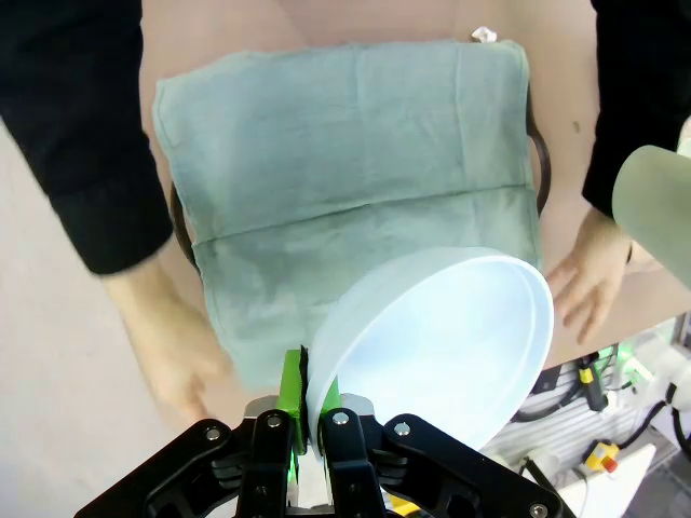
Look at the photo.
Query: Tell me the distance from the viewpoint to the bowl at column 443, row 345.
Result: I'd say 169mm.
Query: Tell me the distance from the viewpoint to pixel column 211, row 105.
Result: I'd say 365mm.
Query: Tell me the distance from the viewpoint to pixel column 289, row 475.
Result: I'd say 89mm.
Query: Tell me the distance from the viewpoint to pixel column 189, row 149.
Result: I'd say 373mm.
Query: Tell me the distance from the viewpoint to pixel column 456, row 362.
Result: I'd say 173mm.
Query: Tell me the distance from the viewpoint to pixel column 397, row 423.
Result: I'd say 104mm.
